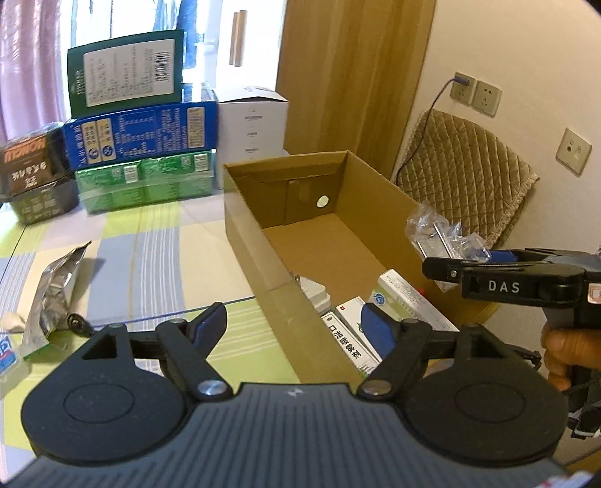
Query: Distance from camera: which is greater, the spot at pixel (159, 78) or the spot at pixel (288, 74)?
[1] the spot at pixel (159, 78) [2] the spot at pixel (288, 74)
Result: 2
Query: The spot at pixel (234, 152) and the spot at pixel (399, 343): which of them is farther from the lens?
[1] the spot at pixel (399, 343) [2] the spot at pixel (234, 152)
Result: 2
Query: How far is the spot at pixel (319, 38) from me, looking through this camera?
[1] 37 centimeters [2] 57 centimeters
Result: 2
Query: Which is farther out, the spot at pixel (476, 447) or the spot at pixel (162, 288)?
[1] the spot at pixel (476, 447) [2] the spot at pixel (162, 288)
Result: 2
